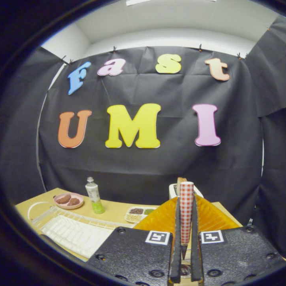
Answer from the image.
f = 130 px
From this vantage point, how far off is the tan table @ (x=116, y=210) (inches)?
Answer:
22.7 in, roughly.
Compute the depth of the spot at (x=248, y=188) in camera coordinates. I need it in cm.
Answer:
It's about 56.6 cm away.
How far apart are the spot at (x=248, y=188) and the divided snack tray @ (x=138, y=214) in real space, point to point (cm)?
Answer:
The distance is about 70.8 cm.
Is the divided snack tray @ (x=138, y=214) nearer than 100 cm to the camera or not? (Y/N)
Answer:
Y.
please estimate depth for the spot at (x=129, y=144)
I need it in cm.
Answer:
Maybe 75.7 cm.
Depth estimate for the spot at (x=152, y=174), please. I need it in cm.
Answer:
That's 70.7 cm.
